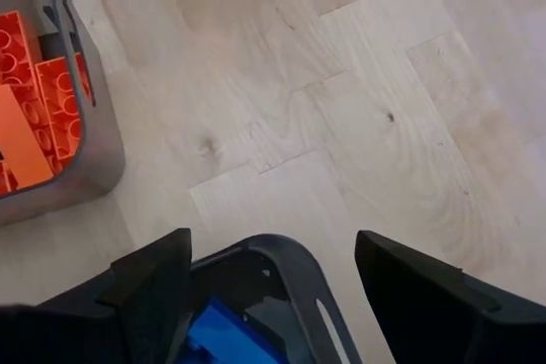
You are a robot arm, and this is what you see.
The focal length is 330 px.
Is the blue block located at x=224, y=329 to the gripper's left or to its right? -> left
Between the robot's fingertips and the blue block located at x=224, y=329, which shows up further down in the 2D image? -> the blue block located at x=224, y=329
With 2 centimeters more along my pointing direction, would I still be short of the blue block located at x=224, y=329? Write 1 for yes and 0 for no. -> 1
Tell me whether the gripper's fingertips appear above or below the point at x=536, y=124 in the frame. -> below
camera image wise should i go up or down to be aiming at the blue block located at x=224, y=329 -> down
